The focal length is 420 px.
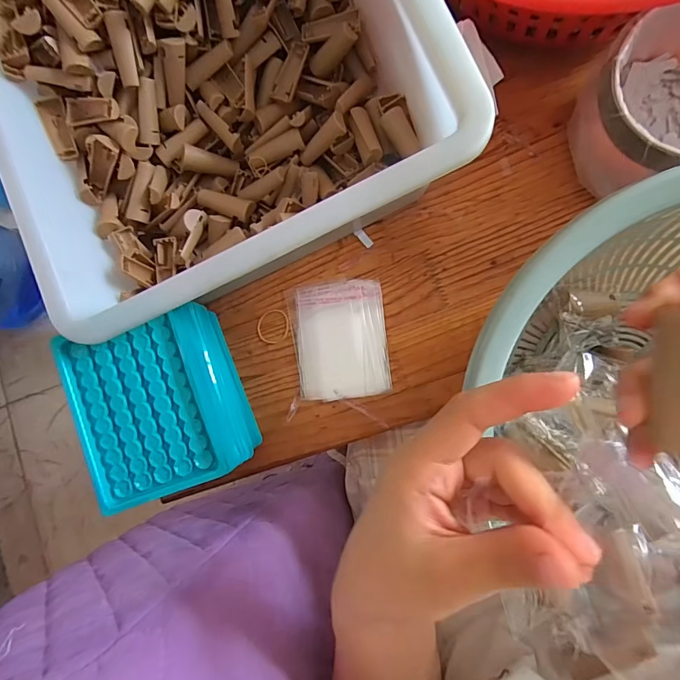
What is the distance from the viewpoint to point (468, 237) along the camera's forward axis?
368 mm

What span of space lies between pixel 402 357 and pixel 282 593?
204mm

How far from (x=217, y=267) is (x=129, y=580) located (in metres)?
0.209

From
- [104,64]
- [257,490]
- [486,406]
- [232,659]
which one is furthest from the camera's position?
[257,490]

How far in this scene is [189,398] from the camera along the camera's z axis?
29.2 centimetres

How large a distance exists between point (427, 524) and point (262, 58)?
382 mm

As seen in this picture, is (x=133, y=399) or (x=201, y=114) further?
(x=201, y=114)

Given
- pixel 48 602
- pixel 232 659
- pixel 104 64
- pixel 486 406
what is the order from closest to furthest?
1. pixel 486 406
2. pixel 232 659
3. pixel 48 602
4. pixel 104 64

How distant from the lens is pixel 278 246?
26.9 cm

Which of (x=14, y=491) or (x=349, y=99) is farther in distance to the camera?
(x=14, y=491)

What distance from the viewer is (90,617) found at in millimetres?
228

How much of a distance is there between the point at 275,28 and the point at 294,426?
0.341m

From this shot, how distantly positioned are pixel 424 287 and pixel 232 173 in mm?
199

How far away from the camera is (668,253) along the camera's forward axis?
30.2cm

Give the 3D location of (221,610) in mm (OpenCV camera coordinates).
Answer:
(-69, 158, 246)

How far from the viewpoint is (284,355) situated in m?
0.392

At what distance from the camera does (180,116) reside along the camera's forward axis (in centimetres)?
35.8

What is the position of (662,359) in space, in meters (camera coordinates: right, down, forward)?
(0.113, 0.007, 0.148)

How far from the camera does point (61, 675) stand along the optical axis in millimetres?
179

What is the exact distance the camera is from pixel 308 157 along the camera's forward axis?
1.187ft

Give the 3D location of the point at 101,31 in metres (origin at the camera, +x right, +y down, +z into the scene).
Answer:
(-0.180, -0.233, 0.319)

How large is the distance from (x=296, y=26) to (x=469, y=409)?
36.7 centimetres

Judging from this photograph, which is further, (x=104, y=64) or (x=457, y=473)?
(x=104, y=64)
